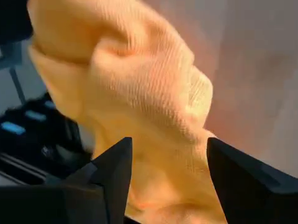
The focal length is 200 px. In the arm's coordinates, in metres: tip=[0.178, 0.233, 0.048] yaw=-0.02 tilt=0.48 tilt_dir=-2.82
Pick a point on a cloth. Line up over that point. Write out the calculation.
Cloth: at (155, 93)
Spot straight below the gripper: (184, 130)
Error right in the picture ≈ -0.017 m
Error up in the picture ≈ 0.023 m
Picture right, in the arm's axes = (cos(yaw), sin(yaw)) = (cos(-0.02), sin(-0.02)) = (1.000, -0.020)
Picture up, in the arm's axes = (-sin(yaw), cos(yaw)) = (0.020, 1.000)
Move = error right × picture right + error up × picture up = -0.017 × (1.000, -0.020) + 0.023 × (0.020, 1.000) = (-0.017, 0.023) m
Target = tip + move = (0.178, 0.233) + (-0.017, 0.023) = (0.161, 0.256) m
Distance to move = √((-0.017)² + 0.023²) = 0.029 m
Lined up before moving (within 0.02 m)? 0.029 ≥ 0.02, so no
